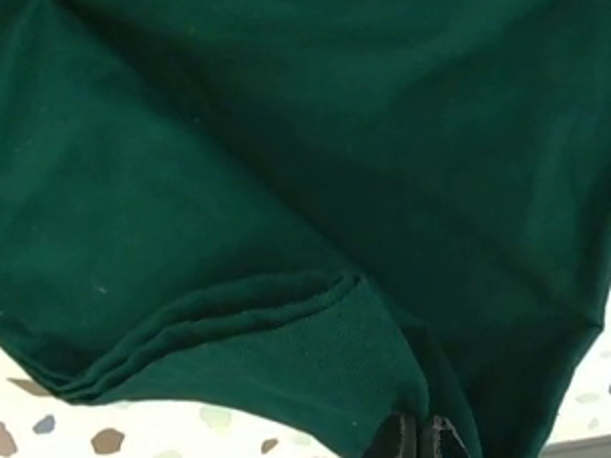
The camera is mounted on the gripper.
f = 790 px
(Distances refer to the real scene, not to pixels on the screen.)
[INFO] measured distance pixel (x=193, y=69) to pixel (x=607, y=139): 5.2 in
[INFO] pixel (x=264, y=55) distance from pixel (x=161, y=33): 1.1 in
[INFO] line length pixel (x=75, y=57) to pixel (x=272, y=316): 3.4 in
